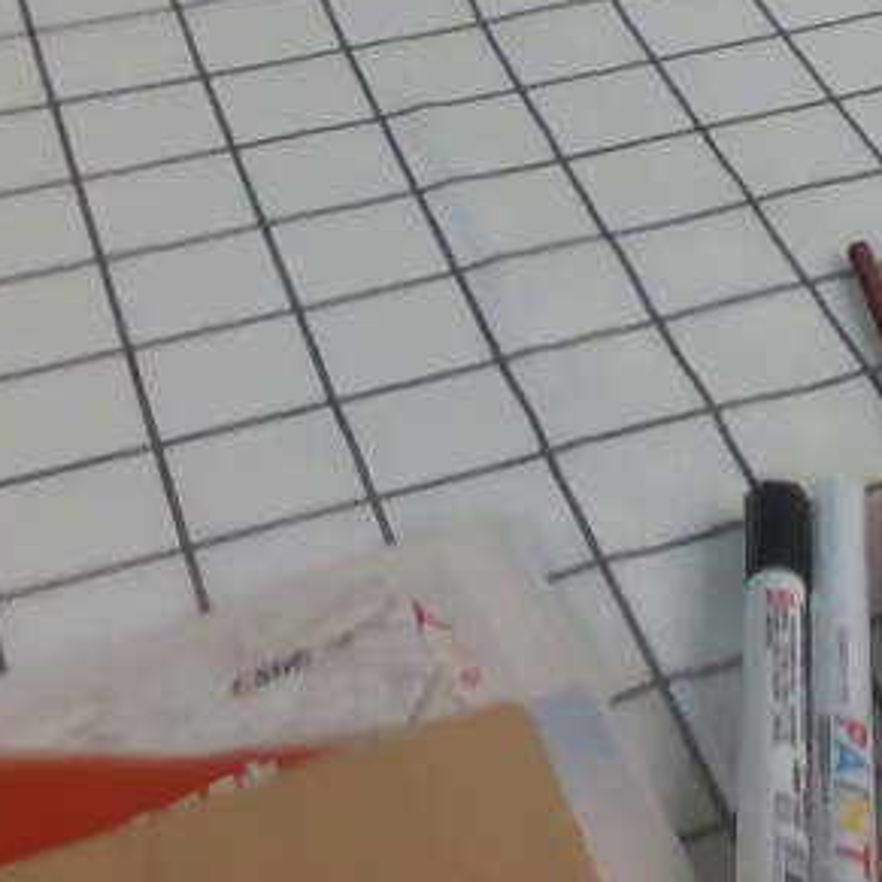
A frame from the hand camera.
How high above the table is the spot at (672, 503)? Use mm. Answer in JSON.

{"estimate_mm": 0}

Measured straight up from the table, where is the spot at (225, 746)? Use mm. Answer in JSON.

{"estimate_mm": 24}

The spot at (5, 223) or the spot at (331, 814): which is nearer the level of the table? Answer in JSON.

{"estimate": "spot at (5, 223)"}

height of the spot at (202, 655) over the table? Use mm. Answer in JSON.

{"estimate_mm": 22}

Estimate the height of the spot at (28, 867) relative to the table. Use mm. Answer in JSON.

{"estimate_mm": 31}

